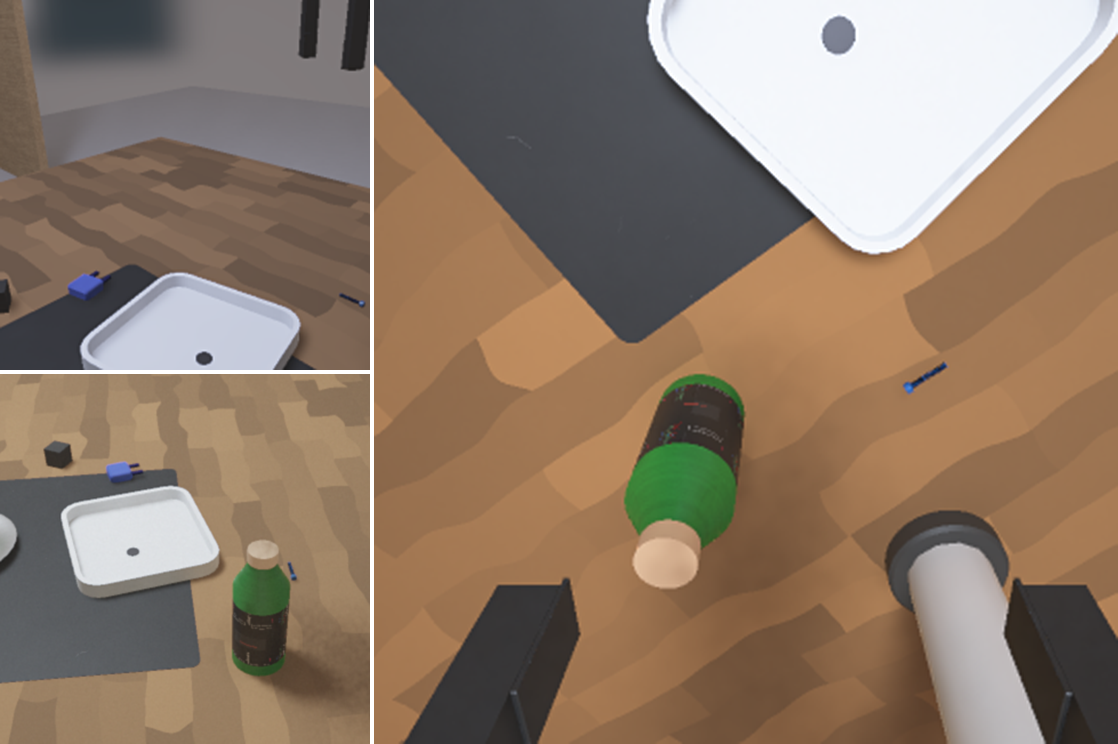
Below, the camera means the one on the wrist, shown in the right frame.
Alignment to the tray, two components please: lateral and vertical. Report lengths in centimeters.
Adjust 4.8 cm right and 7.0 cm up.
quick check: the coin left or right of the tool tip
That's right.
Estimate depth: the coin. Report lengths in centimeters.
It's about 32.9 cm away.
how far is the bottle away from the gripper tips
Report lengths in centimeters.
Around 22.5 cm to the bottle.
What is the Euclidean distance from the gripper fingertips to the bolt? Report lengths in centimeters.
The bolt is 32.7 cm away.
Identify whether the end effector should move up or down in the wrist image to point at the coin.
Camera frame says up.
